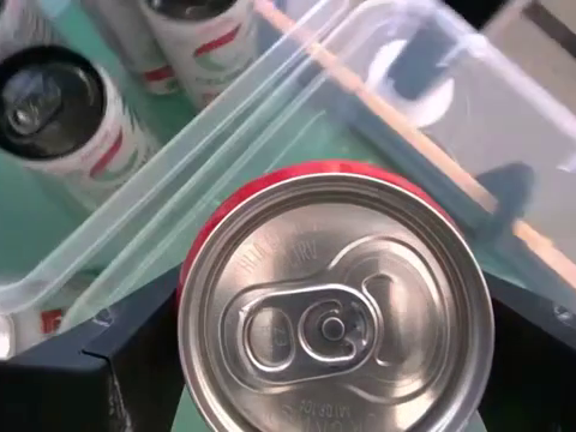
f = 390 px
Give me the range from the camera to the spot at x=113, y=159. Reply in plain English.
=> From the viewpoint of this photo, the spot at x=113, y=159 is 18.8 cm away.
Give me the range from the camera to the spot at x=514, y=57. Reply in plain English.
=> From the viewpoint of this photo, the spot at x=514, y=57 is 130.9 cm away.
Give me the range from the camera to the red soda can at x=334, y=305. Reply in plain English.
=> From the viewpoint of this photo, the red soda can at x=334, y=305 is 7.5 cm away.
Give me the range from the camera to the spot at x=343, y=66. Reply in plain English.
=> From the viewpoint of this photo, the spot at x=343, y=66 is 20.9 cm away.
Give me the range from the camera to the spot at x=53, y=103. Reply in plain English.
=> From the viewpoint of this photo, the spot at x=53, y=103 is 16.8 cm away.
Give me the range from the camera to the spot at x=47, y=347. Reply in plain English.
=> From the viewpoint of this photo, the spot at x=47, y=347 is 6.1 cm away.
